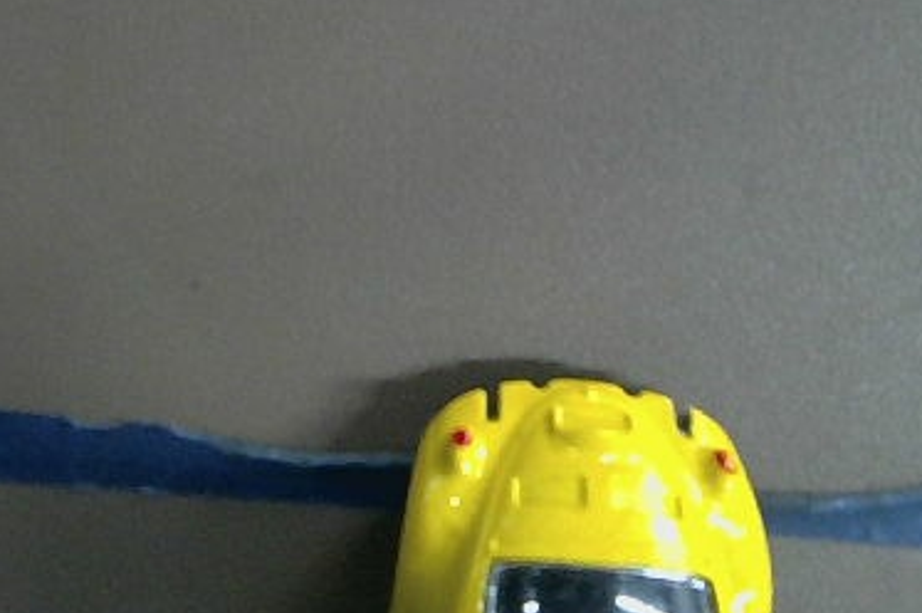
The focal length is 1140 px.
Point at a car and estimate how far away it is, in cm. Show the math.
Location: (579, 591)
Edges: (394, 584), (769, 584)
Span in the image = 769 - 394 = 375 px
Physical span ~ 4.5 cm
Depth = focal length * physical span / span in the image = 1140 * 4.5 / 375 = 13.7 cm
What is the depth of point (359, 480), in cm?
16.1
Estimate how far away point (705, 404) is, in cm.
15.9
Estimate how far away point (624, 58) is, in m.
0.157
